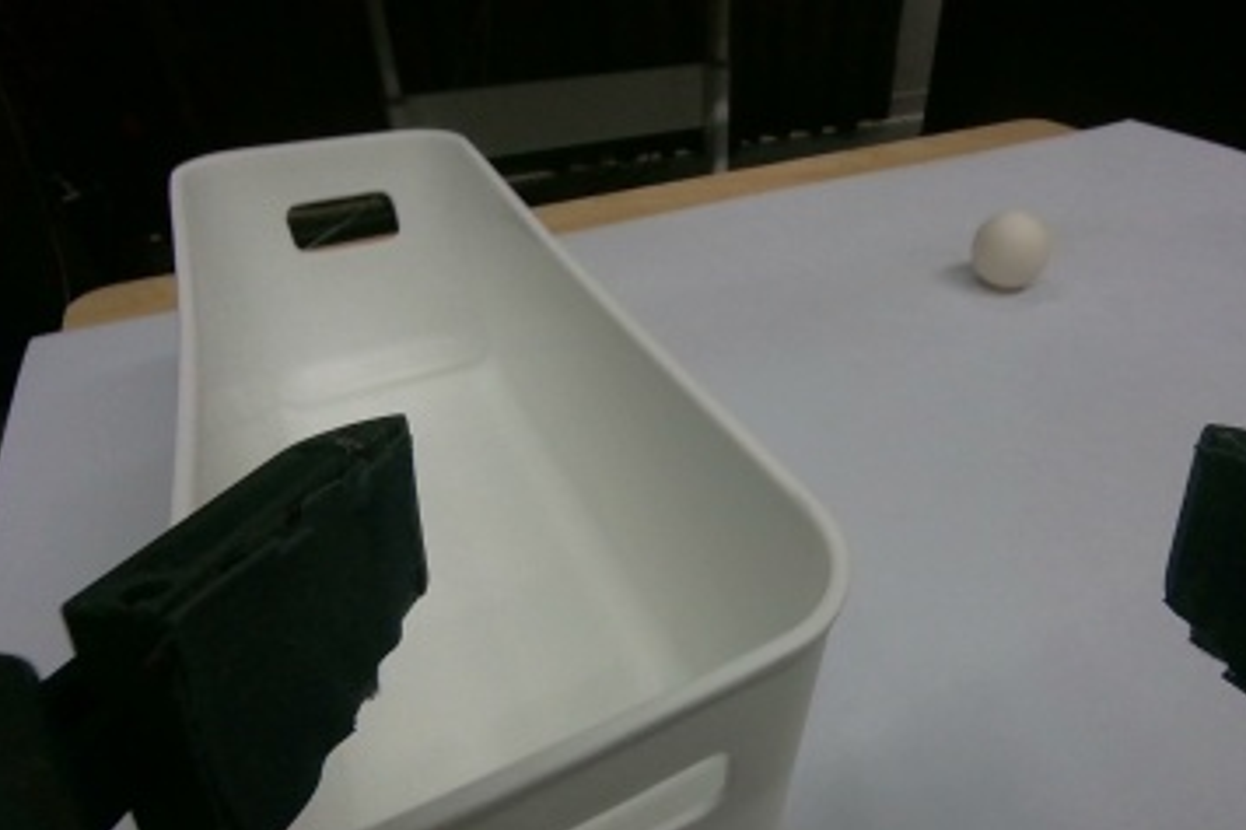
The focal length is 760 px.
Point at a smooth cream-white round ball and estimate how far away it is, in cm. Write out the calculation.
Pixel: (1009, 243)
Endpoints: (1011, 211), (1011, 288)
Span in the image = 288 - 211 = 77 px
Real span ≈ 4.0 cm
Distance from the camera = focal length * real span / span in the image = 760 * 4.0 / 77 = 39.5 cm
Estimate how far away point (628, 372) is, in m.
0.191
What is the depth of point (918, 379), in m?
0.339
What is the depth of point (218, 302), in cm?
26.8
